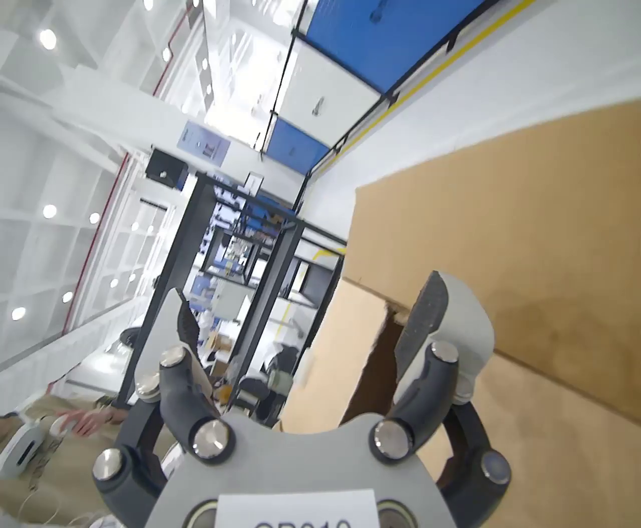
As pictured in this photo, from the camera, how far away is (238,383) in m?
0.763

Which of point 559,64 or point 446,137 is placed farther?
point 446,137

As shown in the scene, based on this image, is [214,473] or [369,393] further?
[369,393]

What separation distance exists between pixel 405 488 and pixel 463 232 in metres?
0.140

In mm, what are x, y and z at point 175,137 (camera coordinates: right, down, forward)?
(-1926, -1674, 3146)

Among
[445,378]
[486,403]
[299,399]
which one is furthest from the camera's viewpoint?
[299,399]

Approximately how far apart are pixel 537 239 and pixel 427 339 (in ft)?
0.272

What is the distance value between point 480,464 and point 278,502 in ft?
0.177

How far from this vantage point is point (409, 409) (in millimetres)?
62

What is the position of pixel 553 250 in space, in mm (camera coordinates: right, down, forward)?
(104, -5, 102)

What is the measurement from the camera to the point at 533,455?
0.316ft

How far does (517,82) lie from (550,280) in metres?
1.697

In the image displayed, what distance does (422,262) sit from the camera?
0.183 metres

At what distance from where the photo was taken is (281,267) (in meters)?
0.809

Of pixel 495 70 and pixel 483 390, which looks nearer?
pixel 483 390

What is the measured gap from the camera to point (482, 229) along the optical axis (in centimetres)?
13.7

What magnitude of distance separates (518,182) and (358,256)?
18.7cm

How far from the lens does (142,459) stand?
6.1 centimetres

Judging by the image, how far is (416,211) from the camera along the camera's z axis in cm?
19.5

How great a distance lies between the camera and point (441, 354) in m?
0.071

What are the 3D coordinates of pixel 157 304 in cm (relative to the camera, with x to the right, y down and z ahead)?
(-46.8, 12.6, 69.1)

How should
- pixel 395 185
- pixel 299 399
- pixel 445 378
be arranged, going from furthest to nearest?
pixel 299 399 > pixel 395 185 > pixel 445 378
